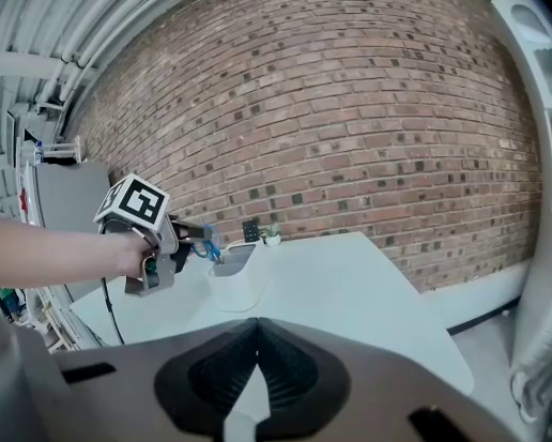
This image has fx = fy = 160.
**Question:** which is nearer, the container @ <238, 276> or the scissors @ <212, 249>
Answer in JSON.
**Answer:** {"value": "container"}

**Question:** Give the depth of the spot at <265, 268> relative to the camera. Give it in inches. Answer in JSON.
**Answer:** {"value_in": 15.4}

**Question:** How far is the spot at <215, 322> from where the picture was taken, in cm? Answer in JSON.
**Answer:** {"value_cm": 26.9}

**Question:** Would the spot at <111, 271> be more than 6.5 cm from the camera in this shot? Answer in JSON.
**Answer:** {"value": true}

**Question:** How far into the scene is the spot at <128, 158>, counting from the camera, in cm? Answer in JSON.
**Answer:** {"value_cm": 81.2}

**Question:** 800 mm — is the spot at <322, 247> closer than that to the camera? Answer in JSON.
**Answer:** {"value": true}

